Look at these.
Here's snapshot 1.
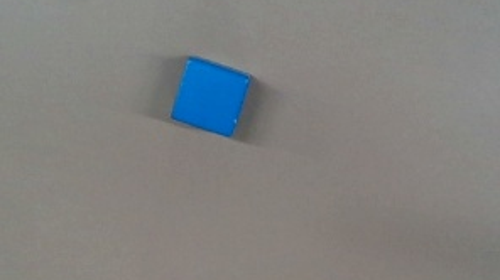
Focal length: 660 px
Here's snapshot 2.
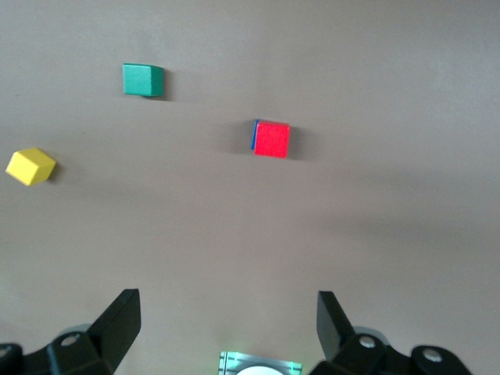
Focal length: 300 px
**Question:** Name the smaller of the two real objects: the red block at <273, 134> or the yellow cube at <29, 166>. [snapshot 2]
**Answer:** The red block

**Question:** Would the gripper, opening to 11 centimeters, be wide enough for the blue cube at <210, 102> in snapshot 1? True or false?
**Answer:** True

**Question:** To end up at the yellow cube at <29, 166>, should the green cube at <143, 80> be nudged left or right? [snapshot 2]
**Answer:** Left

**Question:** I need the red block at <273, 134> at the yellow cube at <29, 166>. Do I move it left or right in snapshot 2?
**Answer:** Left

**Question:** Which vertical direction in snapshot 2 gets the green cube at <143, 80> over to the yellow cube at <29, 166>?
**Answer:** Down

